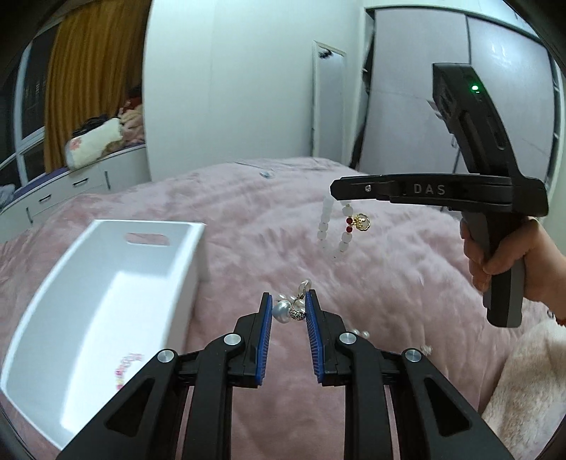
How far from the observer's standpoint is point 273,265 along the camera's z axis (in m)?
0.360

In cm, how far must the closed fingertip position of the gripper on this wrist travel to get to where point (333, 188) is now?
11.3

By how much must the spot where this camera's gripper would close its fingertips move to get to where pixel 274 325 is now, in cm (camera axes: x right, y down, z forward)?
(-1.3, 6.9, 13.5)

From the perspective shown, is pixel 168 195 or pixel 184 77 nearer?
pixel 168 195

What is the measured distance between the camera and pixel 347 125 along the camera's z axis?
172.5cm

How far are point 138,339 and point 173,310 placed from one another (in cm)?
12.6

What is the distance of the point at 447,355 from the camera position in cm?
22.4

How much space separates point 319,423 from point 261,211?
430 millimetres

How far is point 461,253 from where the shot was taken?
1.221ft

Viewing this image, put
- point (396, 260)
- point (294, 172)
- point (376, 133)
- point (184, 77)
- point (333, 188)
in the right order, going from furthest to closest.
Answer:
point (376, 133) > point (184, 77) > point (294, 172) > point (396, 260) > point (333, 188)

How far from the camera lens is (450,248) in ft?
1.282

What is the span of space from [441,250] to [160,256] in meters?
0.545

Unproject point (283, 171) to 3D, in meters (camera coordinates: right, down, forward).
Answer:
(-0.006, -0.243, 0.704)

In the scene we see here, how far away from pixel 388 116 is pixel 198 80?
4.910 ft

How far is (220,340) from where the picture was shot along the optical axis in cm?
7.5

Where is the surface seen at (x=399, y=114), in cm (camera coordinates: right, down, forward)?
(94.1, -106.6, 137.1)

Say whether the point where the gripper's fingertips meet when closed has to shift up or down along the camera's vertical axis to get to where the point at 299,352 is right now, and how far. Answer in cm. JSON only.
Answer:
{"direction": "down", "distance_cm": 9.4}

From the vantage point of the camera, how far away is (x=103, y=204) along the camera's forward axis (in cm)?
46.5

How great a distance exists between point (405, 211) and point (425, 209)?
77 mm

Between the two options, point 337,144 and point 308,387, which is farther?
point 337,144

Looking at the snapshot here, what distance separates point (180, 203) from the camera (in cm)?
50.1

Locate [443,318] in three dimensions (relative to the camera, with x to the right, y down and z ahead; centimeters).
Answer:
(25.9, 12.2, 27.3)

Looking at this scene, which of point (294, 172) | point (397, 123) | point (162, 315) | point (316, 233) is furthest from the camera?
point (397, 123)

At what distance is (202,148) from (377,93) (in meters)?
1.556

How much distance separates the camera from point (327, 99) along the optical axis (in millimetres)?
1470

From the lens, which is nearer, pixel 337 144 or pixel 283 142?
pixel 283 142

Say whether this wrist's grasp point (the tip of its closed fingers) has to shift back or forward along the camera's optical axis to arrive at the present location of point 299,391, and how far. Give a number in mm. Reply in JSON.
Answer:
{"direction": "forward", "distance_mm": 66}
